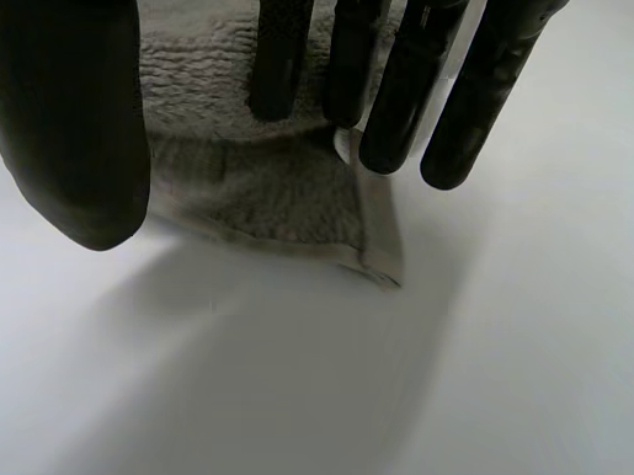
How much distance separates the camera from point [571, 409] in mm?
166
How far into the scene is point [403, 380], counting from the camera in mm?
158
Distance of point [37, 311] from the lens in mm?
143
